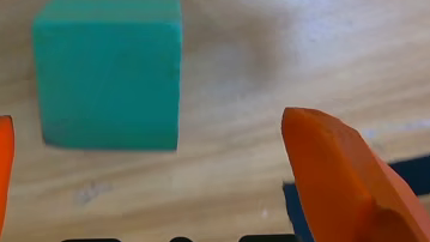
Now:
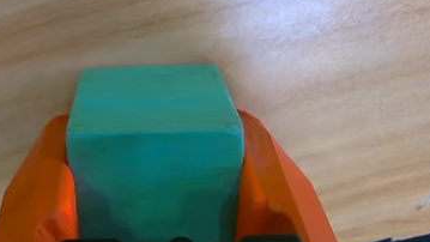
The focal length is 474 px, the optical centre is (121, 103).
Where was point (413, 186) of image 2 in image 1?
[350, 119]
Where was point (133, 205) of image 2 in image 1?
[82, 111]
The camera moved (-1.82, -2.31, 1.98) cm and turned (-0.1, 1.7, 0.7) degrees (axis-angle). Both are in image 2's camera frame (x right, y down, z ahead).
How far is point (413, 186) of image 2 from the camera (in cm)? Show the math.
Match in image 1: (350, 119)
Lens distortion: too large to triangulate
Depth by eye ≈ 15.7 cm
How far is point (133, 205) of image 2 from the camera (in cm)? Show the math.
Match in image 1: (82, 111)
Lens distortion: small
Corrected for the turn = (82, 111) rotated by (0.1, -1.7, -0.7) degrees = (68, 111)
Disparity in y = 111 - 205 = -94 px
Pixels from centre = 111 - 103 = 8 px
Depth = (focal length * move down - pixels from centre * move ahead) / disparity = (474 * (-2.31) - 8 * 1.98) / (-94) = (-1094.94 - 15.84) / (-94) = -1110.78 / (-94) = 11.8 cm
